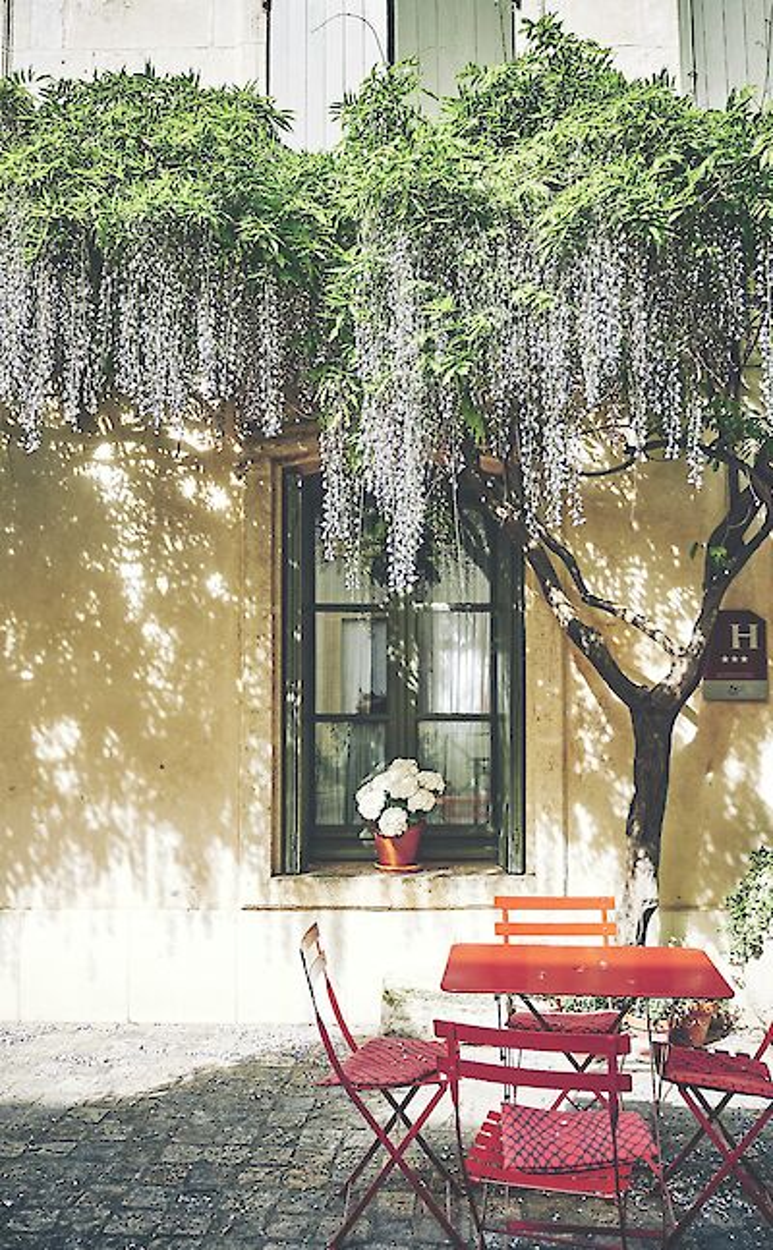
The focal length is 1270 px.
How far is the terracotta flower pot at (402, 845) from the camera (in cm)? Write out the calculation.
Endpoints: (414, 823), (414, 871)
True size ≈ 23.7 cm
Size in the image = 871 - 823 = 48 px
Distance = focal length × true size / size in the image = 1270 × 23.7 / 48 = 627.1 cm
